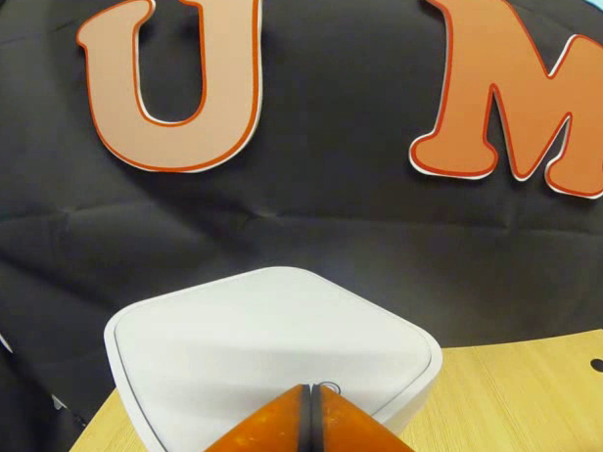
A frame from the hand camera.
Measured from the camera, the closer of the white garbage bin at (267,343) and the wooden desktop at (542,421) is the white garbage bin.
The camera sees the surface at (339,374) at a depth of 0.181 metres.
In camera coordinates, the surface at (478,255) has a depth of 0.411 metres.
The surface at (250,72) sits 0.309 metres from the camera.
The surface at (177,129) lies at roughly 0.353 metres from the camera.
